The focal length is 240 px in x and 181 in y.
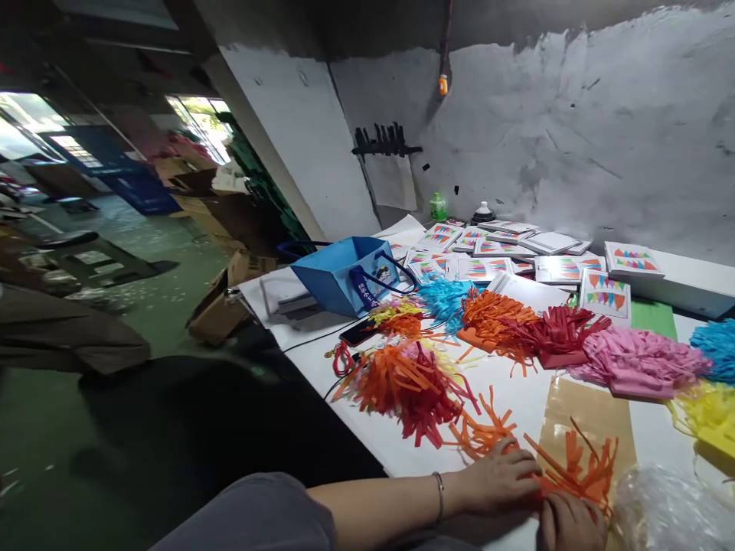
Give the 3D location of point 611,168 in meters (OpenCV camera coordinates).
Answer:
(0.799, -0.499, 0.585)

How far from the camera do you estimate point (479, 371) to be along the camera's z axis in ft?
1.83

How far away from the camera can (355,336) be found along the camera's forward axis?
79.3 cm

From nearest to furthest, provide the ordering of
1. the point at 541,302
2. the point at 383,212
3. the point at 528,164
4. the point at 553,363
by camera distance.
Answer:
the point at 553,363 < the point at 541,302 < the point at 528,164 < the point at 383,212

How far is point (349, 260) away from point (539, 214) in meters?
0.87

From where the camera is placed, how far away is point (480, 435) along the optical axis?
17.21 inches

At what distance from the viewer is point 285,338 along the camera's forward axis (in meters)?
0.86

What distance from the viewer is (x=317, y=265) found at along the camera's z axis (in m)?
0.84

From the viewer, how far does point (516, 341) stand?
56.3 centimetres

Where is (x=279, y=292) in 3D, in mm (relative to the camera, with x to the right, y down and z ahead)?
(-284, 78, 1069)

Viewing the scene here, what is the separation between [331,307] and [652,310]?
106.5 centimetres

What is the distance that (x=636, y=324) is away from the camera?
50.0 cm

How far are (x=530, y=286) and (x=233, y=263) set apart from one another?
2.25 m

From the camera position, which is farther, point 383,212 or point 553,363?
point 383,212

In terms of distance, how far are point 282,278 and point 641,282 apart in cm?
131.7

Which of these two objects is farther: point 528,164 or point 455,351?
point 528,164

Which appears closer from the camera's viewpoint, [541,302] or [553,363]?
[553,363]

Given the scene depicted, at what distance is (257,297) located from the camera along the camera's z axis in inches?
43.67

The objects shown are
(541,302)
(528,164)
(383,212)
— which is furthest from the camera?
(383,212)

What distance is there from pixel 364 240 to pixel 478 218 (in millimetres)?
620

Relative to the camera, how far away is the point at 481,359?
580mm

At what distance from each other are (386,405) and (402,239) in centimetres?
91.7

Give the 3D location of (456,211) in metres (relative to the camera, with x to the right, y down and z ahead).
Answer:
(0.501, -0.510, 1.356)
